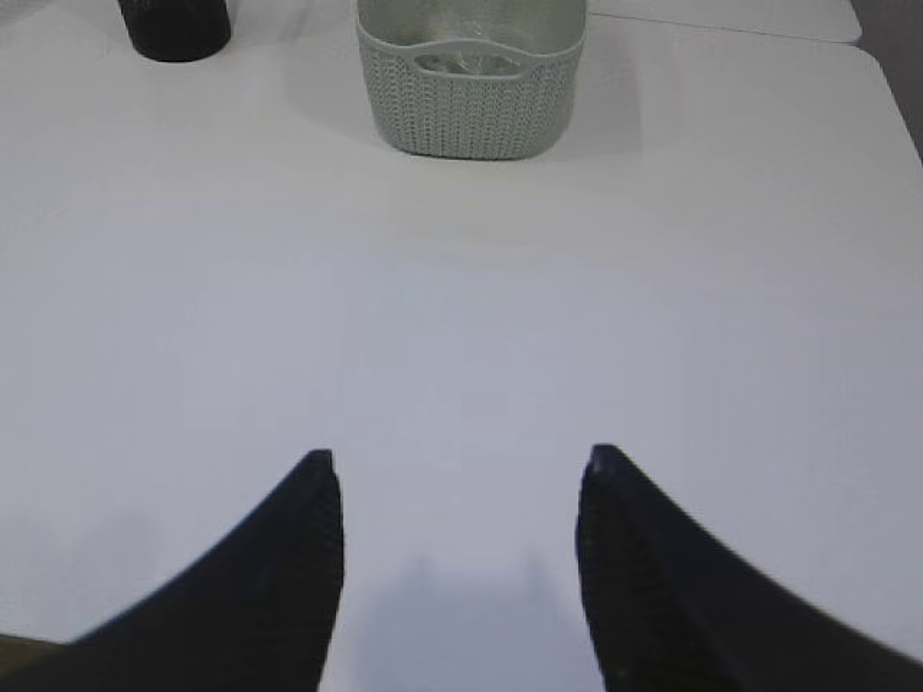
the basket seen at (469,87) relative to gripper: 1.5 cm to the right, 2.1 cm up, 36.6 cm forward
